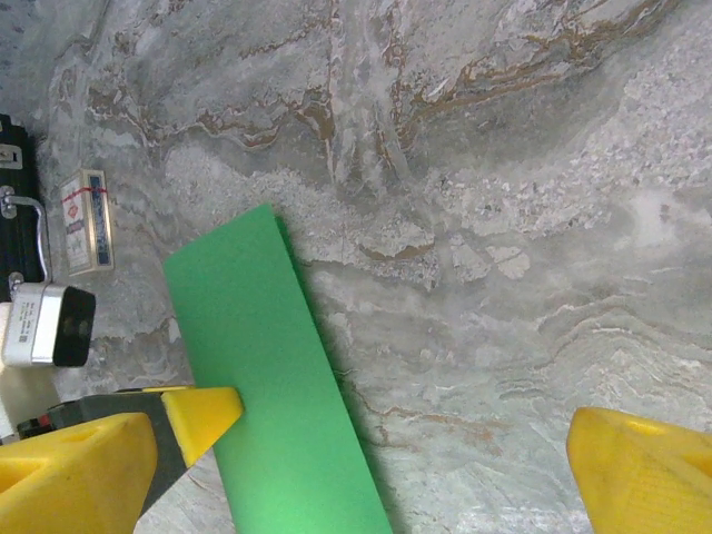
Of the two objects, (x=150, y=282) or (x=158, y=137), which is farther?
(x=150, y=282)

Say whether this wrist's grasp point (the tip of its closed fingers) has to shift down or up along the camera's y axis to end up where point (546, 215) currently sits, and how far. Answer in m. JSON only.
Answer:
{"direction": "up", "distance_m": 0.054}

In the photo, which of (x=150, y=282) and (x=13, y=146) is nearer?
(x=150, y=282)

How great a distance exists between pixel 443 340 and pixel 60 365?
19.5 cm

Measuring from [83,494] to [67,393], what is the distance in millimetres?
509

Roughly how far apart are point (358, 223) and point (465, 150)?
6.1 cm

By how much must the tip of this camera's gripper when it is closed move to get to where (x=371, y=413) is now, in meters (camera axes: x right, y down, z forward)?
(0.005, 0.035, 0.117)

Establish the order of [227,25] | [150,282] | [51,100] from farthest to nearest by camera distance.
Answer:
[51,100] > [150,282] > [227,25]

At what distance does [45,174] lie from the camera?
1.602ft

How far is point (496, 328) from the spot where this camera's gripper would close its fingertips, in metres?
0.092

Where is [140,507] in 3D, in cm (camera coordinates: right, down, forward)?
(-4.5, 5.0, 8.9)

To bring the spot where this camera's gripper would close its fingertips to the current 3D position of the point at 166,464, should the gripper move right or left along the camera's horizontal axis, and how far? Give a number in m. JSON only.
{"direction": "left", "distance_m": 0.082}

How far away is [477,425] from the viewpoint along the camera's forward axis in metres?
0.175

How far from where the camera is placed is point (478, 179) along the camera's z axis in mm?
169

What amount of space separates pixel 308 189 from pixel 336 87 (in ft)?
0.171

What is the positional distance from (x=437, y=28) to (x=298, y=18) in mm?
86

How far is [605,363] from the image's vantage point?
145mm

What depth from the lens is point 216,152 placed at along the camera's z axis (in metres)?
0.277

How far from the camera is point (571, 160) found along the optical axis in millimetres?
148

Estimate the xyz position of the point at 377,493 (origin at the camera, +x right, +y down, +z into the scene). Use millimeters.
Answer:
(9, 105, 200)

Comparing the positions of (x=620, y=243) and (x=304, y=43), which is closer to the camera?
(x=620, y=243)

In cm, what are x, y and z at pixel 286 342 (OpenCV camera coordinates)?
(-3.6, 3.8, 22.0)

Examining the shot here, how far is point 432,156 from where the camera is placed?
0.181 m

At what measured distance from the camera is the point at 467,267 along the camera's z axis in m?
0.174

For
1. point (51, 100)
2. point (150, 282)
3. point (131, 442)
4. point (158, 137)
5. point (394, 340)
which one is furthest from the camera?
point (51, 100)

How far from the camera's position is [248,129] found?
0.838 feet
